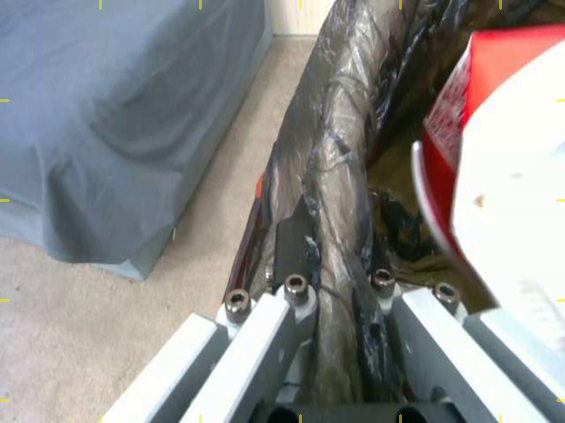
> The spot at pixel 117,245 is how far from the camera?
437 millimeters.
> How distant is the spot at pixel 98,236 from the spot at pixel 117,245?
28 millimeters.
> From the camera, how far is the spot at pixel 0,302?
611 millimeters.
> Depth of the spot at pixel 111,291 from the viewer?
579 millimeters.
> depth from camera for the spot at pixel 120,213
417 millimeters.
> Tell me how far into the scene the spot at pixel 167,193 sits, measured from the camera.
471 millimeters.
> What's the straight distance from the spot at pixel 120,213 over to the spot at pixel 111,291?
230 millimeters.
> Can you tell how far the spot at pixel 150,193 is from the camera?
444 millimeters.
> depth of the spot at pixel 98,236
416 millimeters.
